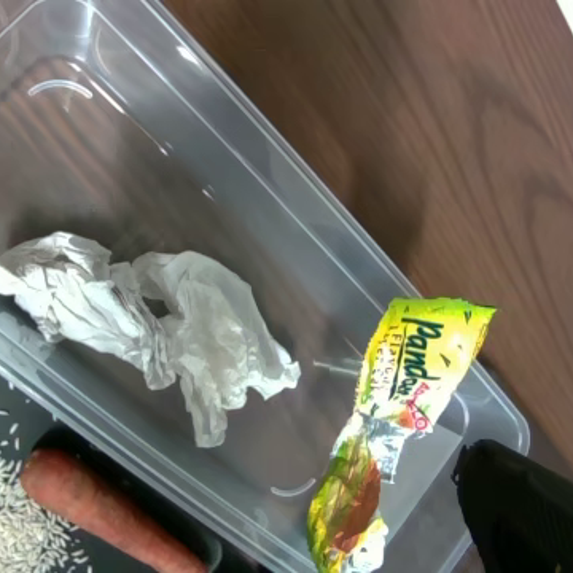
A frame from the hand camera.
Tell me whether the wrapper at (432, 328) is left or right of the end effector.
right
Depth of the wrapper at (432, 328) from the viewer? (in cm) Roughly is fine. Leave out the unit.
23
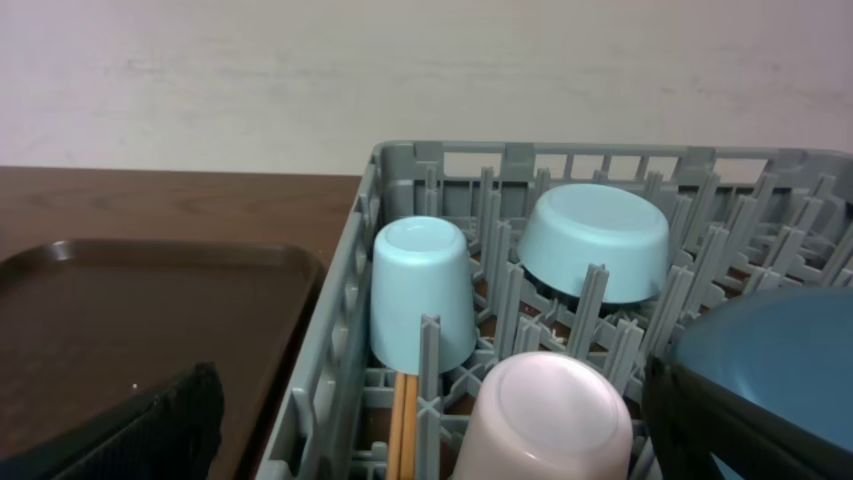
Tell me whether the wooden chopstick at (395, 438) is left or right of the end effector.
left
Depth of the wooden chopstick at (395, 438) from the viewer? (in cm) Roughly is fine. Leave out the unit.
24
